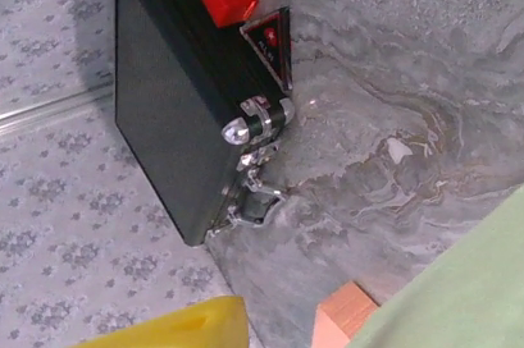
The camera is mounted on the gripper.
The case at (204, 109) appears at a camera distance of 39 cm.
Lining my fingers up with the case takes a sideways move of 10 cm left.
